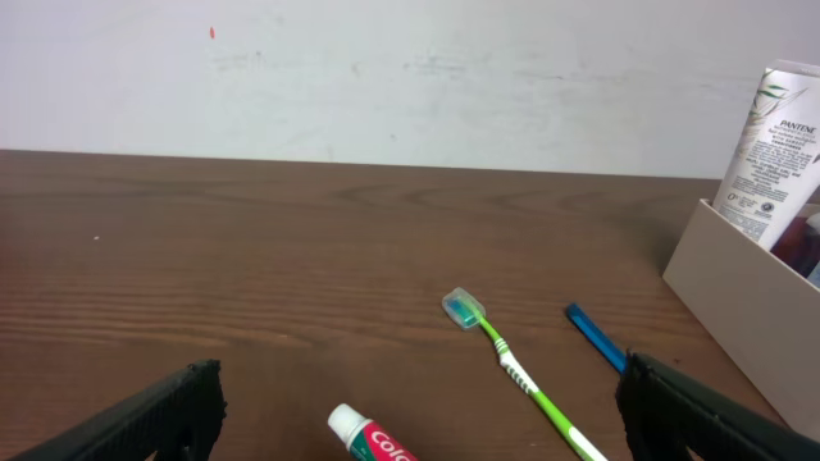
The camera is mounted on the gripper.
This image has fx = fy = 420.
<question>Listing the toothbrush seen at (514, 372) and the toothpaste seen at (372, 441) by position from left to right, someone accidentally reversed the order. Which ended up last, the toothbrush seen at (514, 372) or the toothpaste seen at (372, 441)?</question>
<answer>The toothpaste</answer>
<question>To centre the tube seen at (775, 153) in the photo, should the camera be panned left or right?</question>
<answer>Right</answer>
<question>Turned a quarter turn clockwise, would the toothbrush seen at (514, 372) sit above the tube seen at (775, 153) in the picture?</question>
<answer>Yes</answer>
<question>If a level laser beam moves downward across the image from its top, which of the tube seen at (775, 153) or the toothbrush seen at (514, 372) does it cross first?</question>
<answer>The tube</answer>
